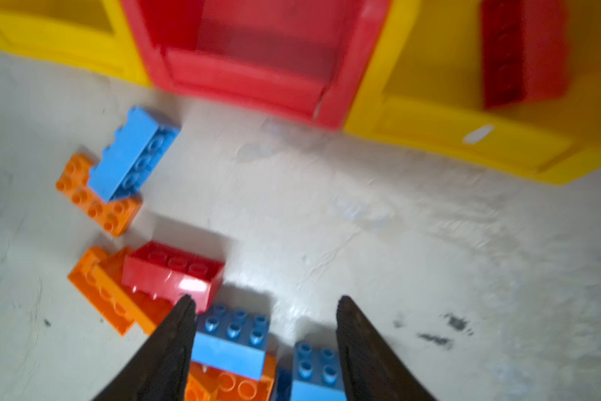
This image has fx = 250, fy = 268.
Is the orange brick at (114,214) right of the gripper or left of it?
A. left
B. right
A.
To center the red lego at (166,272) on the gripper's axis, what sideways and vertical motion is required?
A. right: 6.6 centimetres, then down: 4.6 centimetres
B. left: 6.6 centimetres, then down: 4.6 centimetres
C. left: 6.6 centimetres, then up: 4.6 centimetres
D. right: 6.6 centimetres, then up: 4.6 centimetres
B.
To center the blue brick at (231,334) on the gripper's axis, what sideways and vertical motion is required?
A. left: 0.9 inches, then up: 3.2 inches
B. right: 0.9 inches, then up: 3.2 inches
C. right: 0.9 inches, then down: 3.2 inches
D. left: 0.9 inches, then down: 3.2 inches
D.
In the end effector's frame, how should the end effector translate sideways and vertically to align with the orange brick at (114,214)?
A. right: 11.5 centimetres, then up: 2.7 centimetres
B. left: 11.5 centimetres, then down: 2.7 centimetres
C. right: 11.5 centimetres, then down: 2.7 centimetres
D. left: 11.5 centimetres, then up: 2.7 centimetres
B.
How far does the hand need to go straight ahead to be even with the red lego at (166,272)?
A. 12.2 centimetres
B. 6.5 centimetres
B.
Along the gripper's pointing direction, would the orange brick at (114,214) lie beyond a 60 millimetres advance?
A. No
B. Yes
B.
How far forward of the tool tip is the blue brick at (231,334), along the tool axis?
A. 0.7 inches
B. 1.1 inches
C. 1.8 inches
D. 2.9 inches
C.
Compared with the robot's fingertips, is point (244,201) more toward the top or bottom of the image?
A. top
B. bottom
A.
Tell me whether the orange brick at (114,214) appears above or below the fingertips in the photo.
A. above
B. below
A.
